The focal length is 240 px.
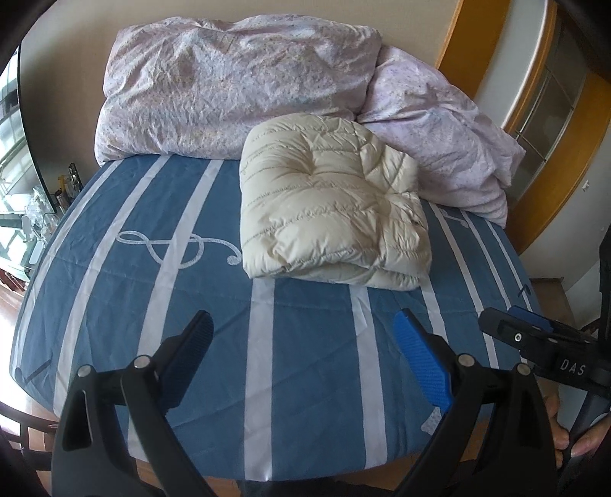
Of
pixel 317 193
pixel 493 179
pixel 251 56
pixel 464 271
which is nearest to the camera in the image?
pixel 317 193

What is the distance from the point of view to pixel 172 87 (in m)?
0.351

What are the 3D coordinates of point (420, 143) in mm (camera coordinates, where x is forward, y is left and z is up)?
(463, -271, 245)

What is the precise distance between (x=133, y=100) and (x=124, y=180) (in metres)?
0.187

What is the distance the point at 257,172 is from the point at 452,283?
15.48 inches

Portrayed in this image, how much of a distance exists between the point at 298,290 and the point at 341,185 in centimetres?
15.4

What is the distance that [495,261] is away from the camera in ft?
1.531

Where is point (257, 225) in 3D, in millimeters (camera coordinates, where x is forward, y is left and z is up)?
(277, 57, 27)

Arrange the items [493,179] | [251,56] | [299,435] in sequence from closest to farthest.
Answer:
[299,435] → [251,56] → [493,179]

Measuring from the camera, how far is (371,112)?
469mm

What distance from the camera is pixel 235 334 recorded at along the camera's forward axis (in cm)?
25.3

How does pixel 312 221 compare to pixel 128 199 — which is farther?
pixel 128 199

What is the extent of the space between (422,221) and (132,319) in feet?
1.394

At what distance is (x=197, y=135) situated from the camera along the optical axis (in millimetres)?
421

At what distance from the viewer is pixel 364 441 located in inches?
7.52

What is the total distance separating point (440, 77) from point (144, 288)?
704 mm

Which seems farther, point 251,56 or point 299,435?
point 251,56

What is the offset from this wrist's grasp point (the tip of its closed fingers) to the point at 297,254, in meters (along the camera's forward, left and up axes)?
(0.125, 0.008, 0.028)

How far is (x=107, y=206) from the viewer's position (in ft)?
1.046

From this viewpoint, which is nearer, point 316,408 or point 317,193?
point 316,408

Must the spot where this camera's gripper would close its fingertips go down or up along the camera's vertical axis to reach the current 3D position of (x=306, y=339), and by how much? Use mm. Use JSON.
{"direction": "down", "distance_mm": 74}

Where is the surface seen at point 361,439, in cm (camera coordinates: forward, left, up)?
(19.3, -6.3, -21.3)

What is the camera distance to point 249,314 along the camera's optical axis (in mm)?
274

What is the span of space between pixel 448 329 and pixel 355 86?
1.669ft

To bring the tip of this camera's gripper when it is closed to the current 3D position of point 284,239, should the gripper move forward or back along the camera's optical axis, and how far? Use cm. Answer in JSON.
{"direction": "forward", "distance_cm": 13.3}

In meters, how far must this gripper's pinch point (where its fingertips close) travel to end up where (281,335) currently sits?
0.153

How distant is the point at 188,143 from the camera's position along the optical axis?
1.368 ft
